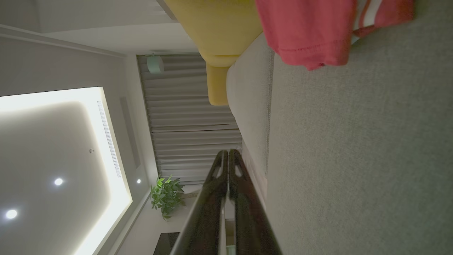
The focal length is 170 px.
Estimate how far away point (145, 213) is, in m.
3.40
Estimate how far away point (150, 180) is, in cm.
409.6
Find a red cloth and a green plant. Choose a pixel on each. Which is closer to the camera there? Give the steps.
Red cloth: at (309, 26), depth ≈ 16.0 cm
Green plant: at (167, 190), depth ≈ 335.7 cm
Comparison: 16.0 < 335.7
Closer: red cloth
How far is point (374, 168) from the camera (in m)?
0.13
